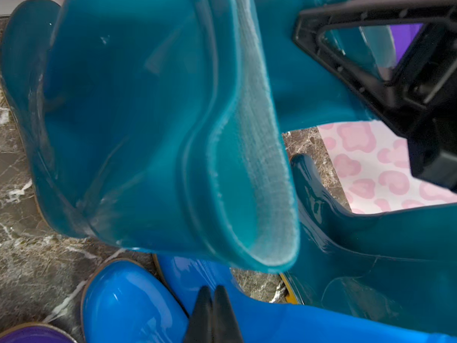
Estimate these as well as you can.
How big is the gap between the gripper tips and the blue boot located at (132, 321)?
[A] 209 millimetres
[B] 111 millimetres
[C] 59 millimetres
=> [A] 209 millimetres
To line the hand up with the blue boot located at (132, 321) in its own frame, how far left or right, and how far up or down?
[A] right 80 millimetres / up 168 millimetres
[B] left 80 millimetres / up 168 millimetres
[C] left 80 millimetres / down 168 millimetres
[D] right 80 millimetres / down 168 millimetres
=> [C] left 80 millimetres / down 168 millimetres
